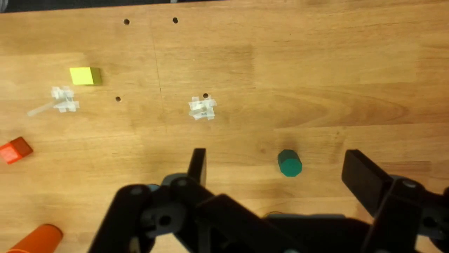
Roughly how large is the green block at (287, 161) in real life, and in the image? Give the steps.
Physical size ≈ 5.3 cm
Opposite edges: (282, 150), (295, 176)
Size in pixels = √((295 - 282)² + (176 - 150)²) = 29 px
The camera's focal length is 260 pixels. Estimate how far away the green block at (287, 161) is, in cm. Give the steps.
Depth = focal length · physical size / size in pixels = 260 · 5.3 / 29 = 47.5 cm
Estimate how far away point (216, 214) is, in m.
0.088
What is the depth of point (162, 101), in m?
0.467
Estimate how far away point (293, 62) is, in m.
0.434
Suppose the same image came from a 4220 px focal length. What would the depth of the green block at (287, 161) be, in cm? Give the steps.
Depth = focal length · physical size / size in pixels = 4220 · 5.3 / 29 = 771.2 cm
